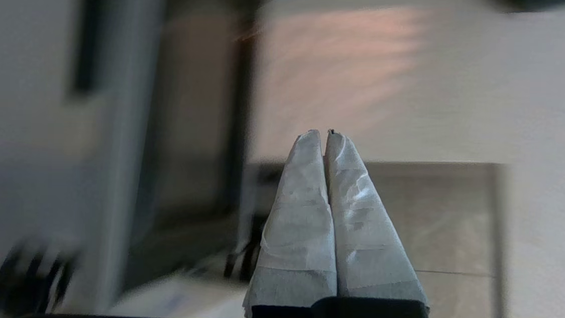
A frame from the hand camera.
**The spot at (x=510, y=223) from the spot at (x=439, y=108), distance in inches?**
7.0

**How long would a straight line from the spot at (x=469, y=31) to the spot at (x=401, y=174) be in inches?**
8.6

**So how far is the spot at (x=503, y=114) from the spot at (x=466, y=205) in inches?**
5.2

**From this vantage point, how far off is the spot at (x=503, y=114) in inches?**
16.7

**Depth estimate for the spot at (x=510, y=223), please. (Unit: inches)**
16.5

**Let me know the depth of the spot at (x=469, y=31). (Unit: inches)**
17.3

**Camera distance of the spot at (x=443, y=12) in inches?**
17.7

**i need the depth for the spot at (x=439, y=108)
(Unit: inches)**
17.5

